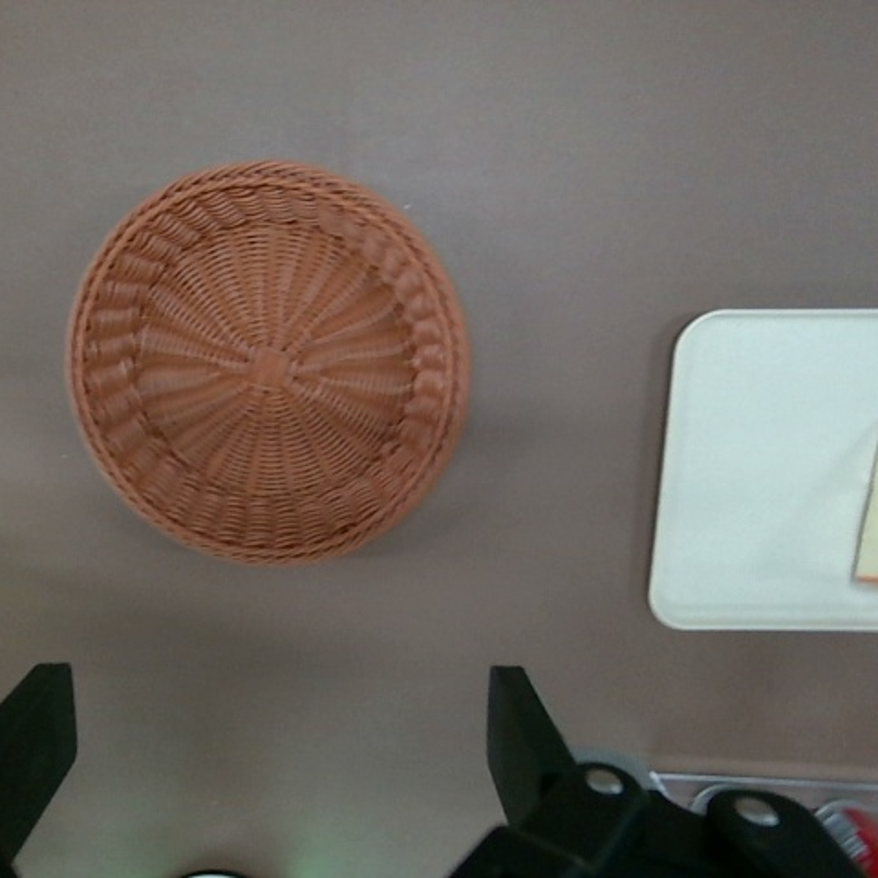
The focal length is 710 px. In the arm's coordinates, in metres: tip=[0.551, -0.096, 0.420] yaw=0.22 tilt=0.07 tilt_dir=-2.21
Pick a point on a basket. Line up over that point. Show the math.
Basket: pixel (267, 352)
Where the gripper would land: (348, 406)
Offset right in the image ≈ -0.062 m
Offset up in the image ≈ 0.043 m
Image right, in the arm's axes = (cos(yaw), sin(yaw)) = (cos(0.22), sin(0.22)) = (0.976, 0.218)
Image up, in the arm's axes = (-sin(yaw), cos(yaw)) = (-0.218, 0.976)
Move = offset right × image right + offset up × image up = -0.062 × (0.976, 0.218) + 0.043 × (-0.218, 0.976) = (-0.070, 0.028) m
Goal = tip + move = (0.551, -0.096) + (-0.070, 0.028) = (0.481, -0.068) m
Distance to move = √((-0.070)² + 0.028²) = 0.075 m
Already lined up (within 0.02 m)? 0.075 ≥ 0.02, so no
